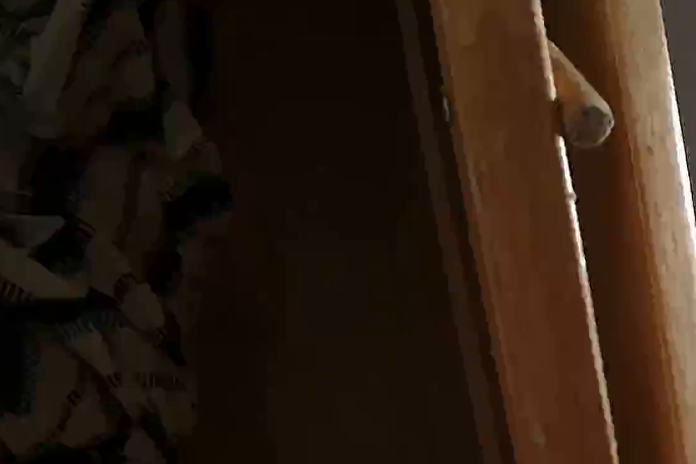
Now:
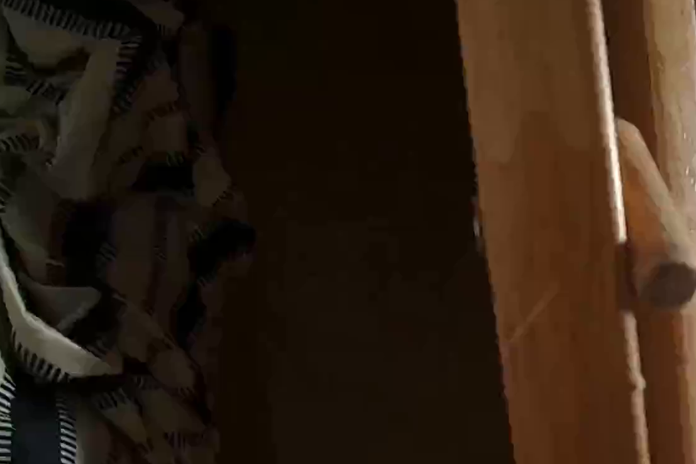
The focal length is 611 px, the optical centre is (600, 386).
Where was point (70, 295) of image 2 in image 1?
[37, 222]
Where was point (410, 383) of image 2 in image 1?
[402, 357]
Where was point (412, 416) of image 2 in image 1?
[405, 391]
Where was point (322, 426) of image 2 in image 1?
[315, 405]
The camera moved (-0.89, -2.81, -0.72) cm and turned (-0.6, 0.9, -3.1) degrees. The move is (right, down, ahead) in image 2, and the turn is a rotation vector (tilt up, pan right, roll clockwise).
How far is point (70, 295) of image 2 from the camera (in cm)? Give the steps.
In image 1: (37, 222)
Lens distortion: too large to triangulate
Depth by eye ≈ 13.9 cm
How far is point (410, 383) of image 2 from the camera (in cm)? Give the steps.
In image 1: (402, 357)
Lens distortion: small
With the camera's turn undone = (402, 357) rotated by (0.6, -0.9, 3.1) degrees = (393, 339)
Disparity in y = 339 − 383 = -44 px
Pixels from centre = 339 − 386 = -47 px
Depth = (focal length × move down − pixels from centre × move ahead) ÷ disparity = (611 × (-2.81) − (-47) × (-0.72)) ÷ (-44) = (-1716.91 − 33.84) ÷ (-44) = -1750.75 ÷ (-44) = 39.8 cm
